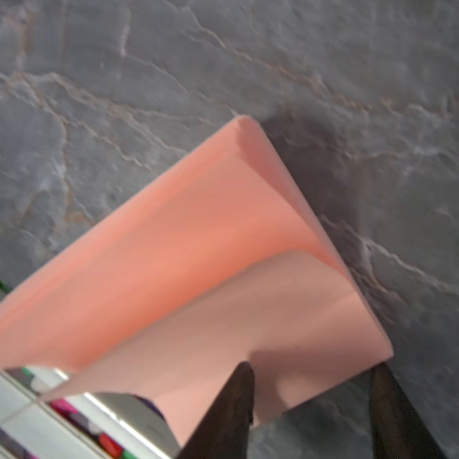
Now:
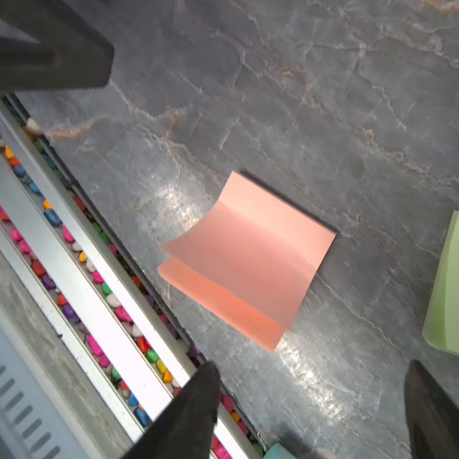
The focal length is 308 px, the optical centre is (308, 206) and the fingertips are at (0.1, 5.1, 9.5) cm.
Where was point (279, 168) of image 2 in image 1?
[249, 54]
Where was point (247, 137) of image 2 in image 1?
[166, 11]
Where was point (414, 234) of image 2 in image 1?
out of view
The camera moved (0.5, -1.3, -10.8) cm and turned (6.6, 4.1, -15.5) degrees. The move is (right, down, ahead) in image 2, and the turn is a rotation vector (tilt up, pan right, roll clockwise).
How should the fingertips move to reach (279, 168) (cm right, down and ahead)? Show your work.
Match in image 1: (249, 54)
Lens distortion: small
With the camera's turn undone = (249, 54) rotated by (-6.6, -4.1, 15.5) degrees = (266, 82)
Disparity in y = 82 - 168 = -86 px
Pixels from centre = 82 - 206 = -124 px
Depth = (focal length · move down - pixels from centre · move ahead) / disparity = (308 · (-1.3) - (-124) · (-10.8)) / (-86) = (-400.4 - 1339.2) / (-86) = -1739.6 / (-86) = 20.2 cm
Right of the camera ≈ -1.9 cm
Down from the camera ≈ -2.3 cm
From the fingertips = (right, down, depth) - fingertips = (-1.9, -2.3, 20.2) - (0.1, 5.1, 9.5) = (-2.0, -7.4, 10.7) cm
Between the fingers? no
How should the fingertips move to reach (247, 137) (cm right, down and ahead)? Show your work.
Match in image 1: (166, 11)
Lens distortion: small
With the camera's turn undone = (166, 11) rotated by (-6.6, -4.1, 15.5) degrees = (201, 21)
Disparity in y = 21 - 137 = -116 px
Pixels from centre = 21 - 206 = -185 px
Depth = (focal length · move down - pixels from centre · move ahead) / disparity = (308 · (-1.3) - (-185) · (-10.8)) / (-116) = (-400.4 - 1998) / (-116) = -2398.4 / (-116) = 20.7 cm
Right of the camera ≈ -4.1 cm
Down from the camera ≈ -4.3 cm
From the fingertips = (right, down, depth) - fingertips = (-4.1, -4.3, 20.7) - (0.1, 5.1, 9.5) = (-4.2, -9.4, 11.2) cm
Between the fingers? no
